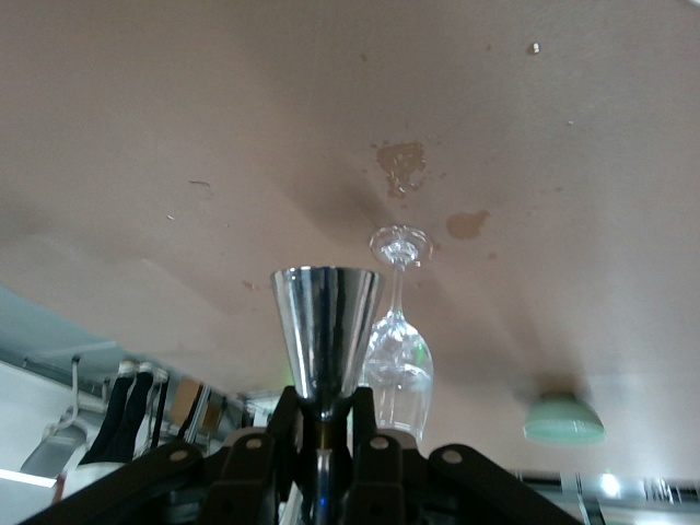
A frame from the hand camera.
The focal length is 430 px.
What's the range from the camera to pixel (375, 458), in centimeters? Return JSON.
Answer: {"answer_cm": 11.0}
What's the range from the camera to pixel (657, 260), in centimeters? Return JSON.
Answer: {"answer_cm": 42.1}
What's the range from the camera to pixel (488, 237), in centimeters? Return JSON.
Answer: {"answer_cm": 42.7}
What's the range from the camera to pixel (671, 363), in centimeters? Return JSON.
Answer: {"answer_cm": 59.6}
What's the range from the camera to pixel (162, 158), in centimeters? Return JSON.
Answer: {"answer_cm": 39.3}
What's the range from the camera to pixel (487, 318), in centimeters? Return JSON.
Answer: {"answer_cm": 56.0}
